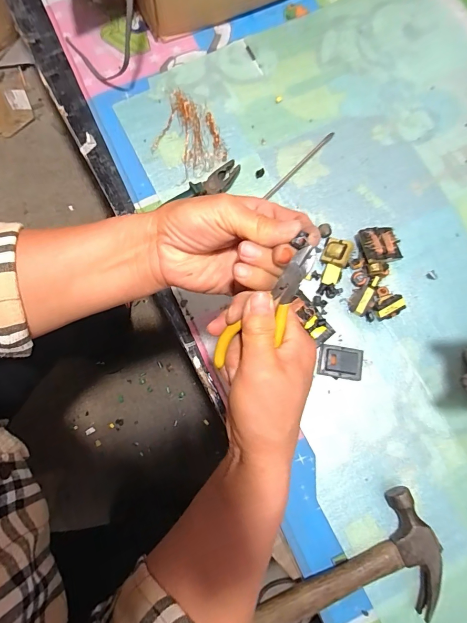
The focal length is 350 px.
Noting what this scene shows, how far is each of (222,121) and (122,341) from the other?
1.564ft

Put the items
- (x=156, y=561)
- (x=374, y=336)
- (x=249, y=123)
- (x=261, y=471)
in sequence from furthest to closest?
(x=249, y=123) → (x=374, y=336) → (x=156, y=561) → (x=261, y=471)

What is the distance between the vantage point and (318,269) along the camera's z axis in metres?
0.514

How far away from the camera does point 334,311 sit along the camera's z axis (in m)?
0.503

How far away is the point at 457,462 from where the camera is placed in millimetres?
451

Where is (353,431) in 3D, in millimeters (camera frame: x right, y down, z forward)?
(156, 156, 461)

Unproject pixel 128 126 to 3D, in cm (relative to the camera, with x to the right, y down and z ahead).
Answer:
(-16.8, -29.4, 56.4)

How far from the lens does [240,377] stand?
23.1 cm

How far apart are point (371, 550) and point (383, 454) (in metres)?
0.111

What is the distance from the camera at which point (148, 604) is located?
232mm

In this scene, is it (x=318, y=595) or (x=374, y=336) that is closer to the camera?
(x=318, y=595)

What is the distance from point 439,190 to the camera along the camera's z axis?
54.4 cm

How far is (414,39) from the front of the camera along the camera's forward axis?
60.1 cm

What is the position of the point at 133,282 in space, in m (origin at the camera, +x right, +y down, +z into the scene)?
(-0.076, -0.022, 0.271)

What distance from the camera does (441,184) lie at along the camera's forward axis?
1.792 feet

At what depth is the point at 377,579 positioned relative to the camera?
41.3 cm

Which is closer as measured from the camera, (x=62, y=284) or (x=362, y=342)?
(x=62, y=284)

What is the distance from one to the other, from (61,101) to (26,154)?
1.281 feet

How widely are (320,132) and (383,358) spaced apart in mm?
363

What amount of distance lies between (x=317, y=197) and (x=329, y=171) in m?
0.048

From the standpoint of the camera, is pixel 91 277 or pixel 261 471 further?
pixel 91 277

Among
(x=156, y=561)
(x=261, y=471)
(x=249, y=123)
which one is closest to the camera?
(x=261, y=471)

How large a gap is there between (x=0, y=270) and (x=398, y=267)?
1.591 ft
